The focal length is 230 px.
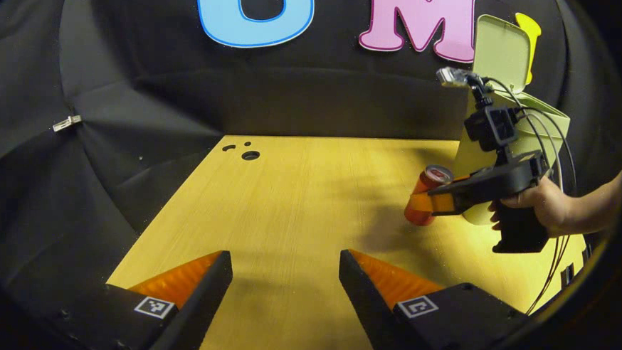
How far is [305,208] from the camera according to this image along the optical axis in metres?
0.470

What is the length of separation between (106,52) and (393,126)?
922 mm

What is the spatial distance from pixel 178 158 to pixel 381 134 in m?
0.681

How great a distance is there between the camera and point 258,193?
1.646 feet

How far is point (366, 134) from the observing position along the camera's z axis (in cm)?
68.5

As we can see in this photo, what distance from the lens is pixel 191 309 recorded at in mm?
77

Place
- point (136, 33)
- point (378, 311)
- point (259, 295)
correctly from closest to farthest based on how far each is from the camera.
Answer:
point (378, 311) → point (259, 295) → point (136, 33)

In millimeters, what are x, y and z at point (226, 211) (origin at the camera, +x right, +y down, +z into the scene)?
(-174, 90, 448)

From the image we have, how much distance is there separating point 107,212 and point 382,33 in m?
1.008

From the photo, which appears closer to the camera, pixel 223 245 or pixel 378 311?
pixel 378 311

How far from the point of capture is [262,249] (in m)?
0.377

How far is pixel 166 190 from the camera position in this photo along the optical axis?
2.298 feet

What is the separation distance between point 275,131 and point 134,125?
1.506 ft

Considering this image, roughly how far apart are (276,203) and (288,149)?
0.249 m

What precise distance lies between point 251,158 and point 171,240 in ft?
1.142

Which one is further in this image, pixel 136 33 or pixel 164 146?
pixel 164 146

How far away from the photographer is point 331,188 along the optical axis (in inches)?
20.85

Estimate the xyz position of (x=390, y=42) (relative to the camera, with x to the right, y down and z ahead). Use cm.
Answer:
(21.2, -36.2, 45.1)

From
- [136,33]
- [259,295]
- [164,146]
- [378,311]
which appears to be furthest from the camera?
[164,146]

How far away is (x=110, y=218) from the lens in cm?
52.9

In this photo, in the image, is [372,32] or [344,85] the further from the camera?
[344,85]

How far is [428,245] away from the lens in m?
0.386

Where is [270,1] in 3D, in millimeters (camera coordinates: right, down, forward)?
(-76, -450, 370)
